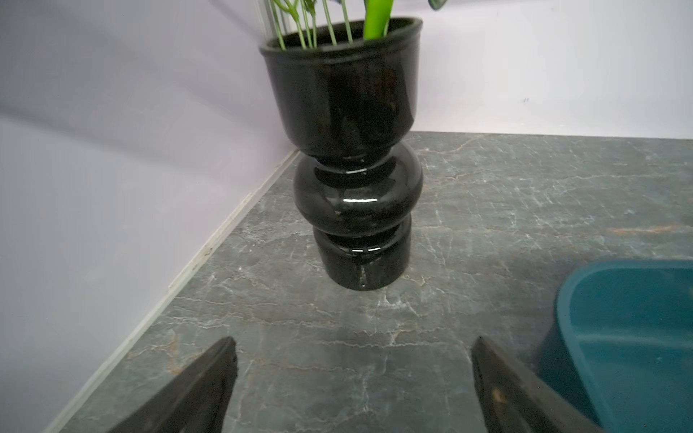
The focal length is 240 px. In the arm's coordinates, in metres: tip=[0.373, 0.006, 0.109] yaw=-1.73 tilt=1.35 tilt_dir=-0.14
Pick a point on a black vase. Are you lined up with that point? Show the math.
Black vase: pixel (356, 195)
Going straight down, the gripper lands at: (367, 422)
Offset right in the image ≈ 0.006 m, ignoring height (the point only appears left of the landing spot because of the viewpoint)
Offset up in the image ≈ 0.097 m
Image right, in the arm's axes = (cos(yaw), sin(yaw)) = (cos(-1.73), sin(-1.73)) = (-0.159, -0.987)
Image up, in the arm's axes = (-sin(yaw), cos(yaw)) = (0.987, -0.159)
Move = offset right × image right + offset up × image up = 0.006 × (-0.159, -0.987) + 0.097 × (0.987, -0.159) = (0.095, -0.021) m
New position = tip + move = (0.373, 0.006) + (0.095, -0.021) = (0.468, -0.015) m
Distance to move = √(0.095² + (-0.021)²) = 0.097 m
Lined up (within 0.02 m)? 0.097 ≥ 0.02, so no
